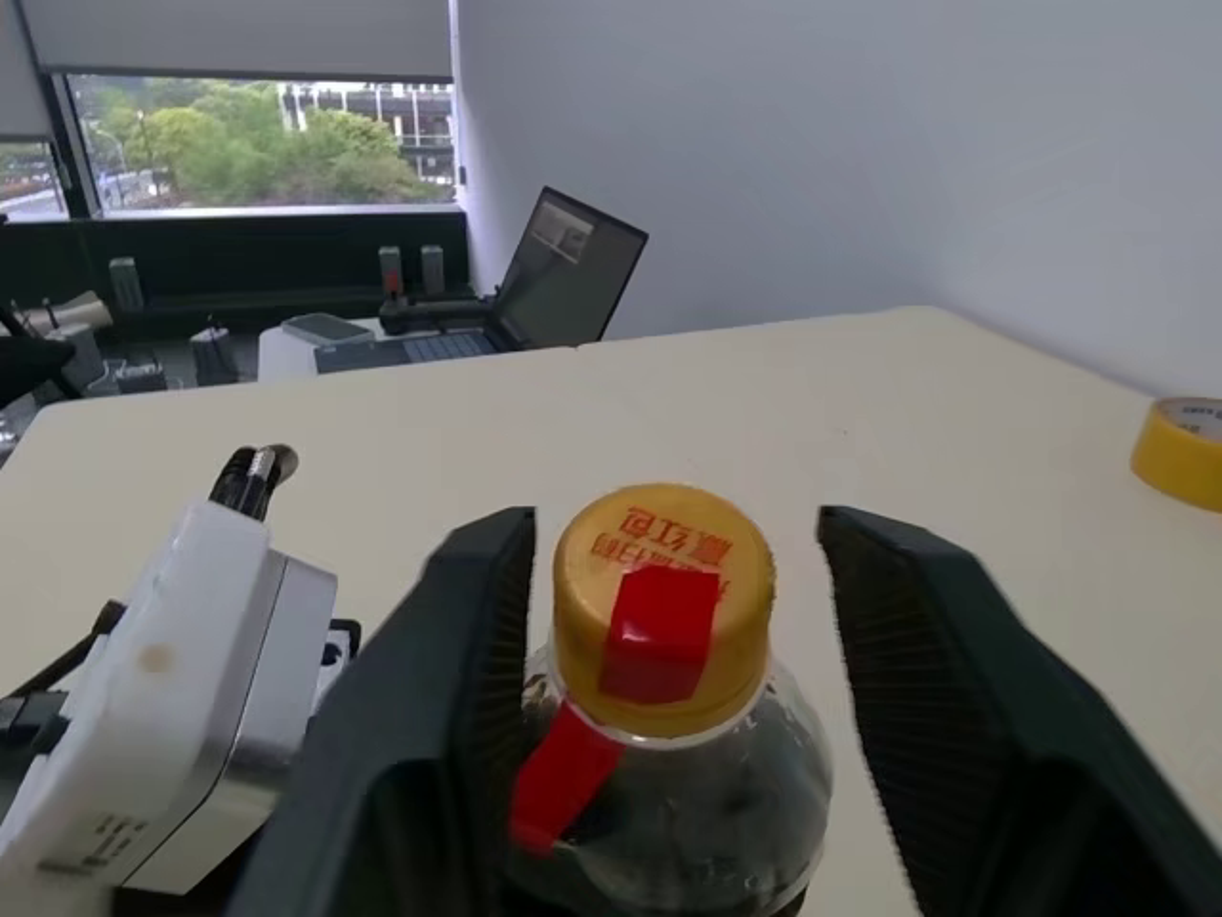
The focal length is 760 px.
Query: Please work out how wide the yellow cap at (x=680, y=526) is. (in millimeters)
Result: The yellow cap at (x=680, y=526): about 23 millimeters.
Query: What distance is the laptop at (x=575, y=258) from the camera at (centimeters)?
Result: Looks like 92.8 centimeters.
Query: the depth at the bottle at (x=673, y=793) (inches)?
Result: Its depth is about 3.5 inches.
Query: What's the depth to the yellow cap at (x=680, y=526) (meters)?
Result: It's about 0.087 meters away.
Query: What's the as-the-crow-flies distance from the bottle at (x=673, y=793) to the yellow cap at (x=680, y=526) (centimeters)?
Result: I get 3.1 centimeters.
